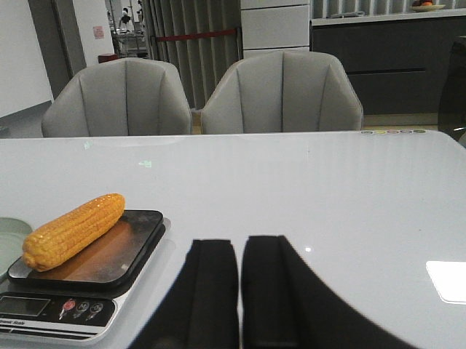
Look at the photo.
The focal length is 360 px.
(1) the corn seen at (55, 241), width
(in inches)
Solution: Approximately 1.7 in.
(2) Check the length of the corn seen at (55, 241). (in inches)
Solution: About 5.0 in, I think.
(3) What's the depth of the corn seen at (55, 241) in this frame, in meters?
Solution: That's 0.371 m.
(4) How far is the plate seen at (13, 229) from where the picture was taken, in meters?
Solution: Around 0.512 m.
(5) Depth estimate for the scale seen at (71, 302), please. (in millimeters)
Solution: Close to 353 mm.
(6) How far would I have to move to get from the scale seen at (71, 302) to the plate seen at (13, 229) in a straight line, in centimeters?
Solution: About 22.4 cm apart.
